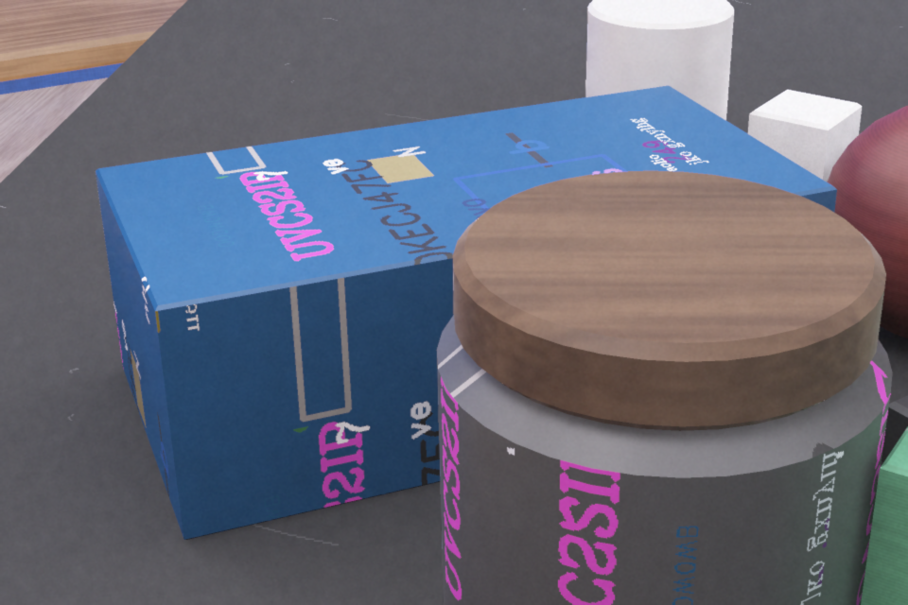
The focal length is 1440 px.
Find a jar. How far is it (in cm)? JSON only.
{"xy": [660, 397], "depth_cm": 21.0}
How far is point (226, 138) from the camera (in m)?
0.56
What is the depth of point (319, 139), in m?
0.39
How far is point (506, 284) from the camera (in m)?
0.23
